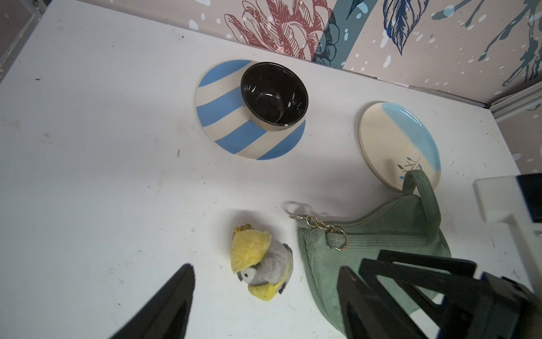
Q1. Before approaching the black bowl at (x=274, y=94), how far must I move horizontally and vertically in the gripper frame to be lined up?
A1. right: 1.2 centimeters, up: 4.1 centimeters

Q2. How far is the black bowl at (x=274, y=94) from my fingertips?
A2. 29.6 centimeters

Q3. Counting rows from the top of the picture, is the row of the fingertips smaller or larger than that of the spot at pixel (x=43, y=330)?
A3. smaller

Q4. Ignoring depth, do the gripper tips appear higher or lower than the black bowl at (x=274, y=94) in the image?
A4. lower

